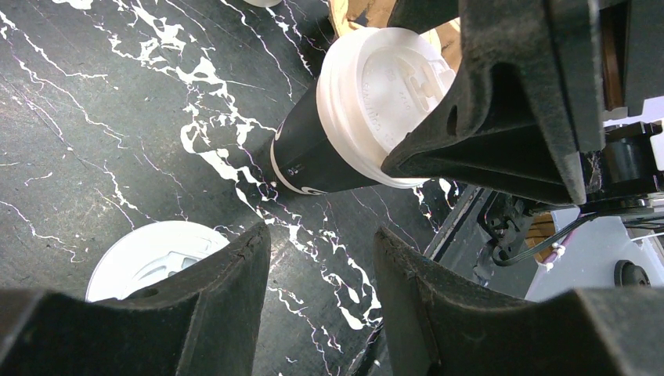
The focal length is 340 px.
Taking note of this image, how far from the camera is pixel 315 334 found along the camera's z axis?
25.1 cm

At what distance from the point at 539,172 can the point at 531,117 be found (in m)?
0.039

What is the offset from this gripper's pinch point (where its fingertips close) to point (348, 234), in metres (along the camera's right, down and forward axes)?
(0.022, 0.019, 0.136)

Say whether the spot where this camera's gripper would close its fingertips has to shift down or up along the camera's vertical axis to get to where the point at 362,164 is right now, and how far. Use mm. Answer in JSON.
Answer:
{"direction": "up", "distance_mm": 31}

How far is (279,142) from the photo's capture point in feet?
0.797

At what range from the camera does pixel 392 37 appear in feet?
0.575

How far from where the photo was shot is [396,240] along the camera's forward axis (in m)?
0.123

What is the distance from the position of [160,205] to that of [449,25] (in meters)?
0.326

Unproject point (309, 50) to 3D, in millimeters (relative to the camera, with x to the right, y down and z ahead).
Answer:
(-15, -126, 303)

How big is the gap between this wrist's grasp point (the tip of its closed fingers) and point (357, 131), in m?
0.051

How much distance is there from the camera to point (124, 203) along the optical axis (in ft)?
0.668

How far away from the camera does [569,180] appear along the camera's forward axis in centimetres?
10.1

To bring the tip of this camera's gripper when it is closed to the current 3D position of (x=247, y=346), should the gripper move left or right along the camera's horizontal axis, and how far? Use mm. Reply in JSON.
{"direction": "left", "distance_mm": 23}

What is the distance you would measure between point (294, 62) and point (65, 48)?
0.524 ft

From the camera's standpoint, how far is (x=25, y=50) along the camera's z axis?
0.193m

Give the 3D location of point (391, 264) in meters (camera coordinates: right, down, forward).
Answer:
(0.020, 0.023, 0.106)

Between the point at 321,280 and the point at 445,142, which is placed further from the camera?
the point at 321,280

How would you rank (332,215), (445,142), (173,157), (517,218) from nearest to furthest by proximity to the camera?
(445,142) < (173,157) < (332,215) < (517,218)

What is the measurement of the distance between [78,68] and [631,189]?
1.479 feet

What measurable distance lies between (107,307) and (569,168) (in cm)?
10.9

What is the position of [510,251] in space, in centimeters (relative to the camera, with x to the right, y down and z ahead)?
(21.4, 7.0, 39.2)

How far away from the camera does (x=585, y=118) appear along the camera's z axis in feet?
0.229

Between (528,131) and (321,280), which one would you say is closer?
(528,131)

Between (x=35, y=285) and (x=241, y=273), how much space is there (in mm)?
151

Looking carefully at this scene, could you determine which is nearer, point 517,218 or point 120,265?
point 120,265

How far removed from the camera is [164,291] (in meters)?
0.077

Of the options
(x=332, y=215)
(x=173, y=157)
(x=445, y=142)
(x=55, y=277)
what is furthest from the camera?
(x=332, y=215)
